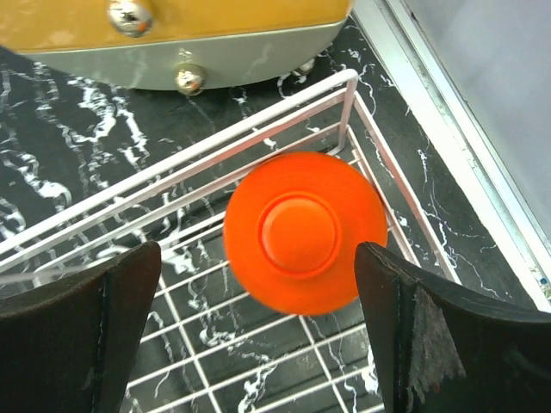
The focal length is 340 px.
Q: Under 8 inches from the camera, point (x=388, y=286)? (yes/no)
A: yes
Q: I need to know which of point (x=363, y=186) and point (x=131, y=73) is farther from the camera.
A: point (x=131, y=73)
Q: Camera-to-point (x=220, y=120) range?
A: ~11.7 inches
Q: Is point (x=491, y=391) less than 5.6 inches from the camera? (yes/no)
A: yes
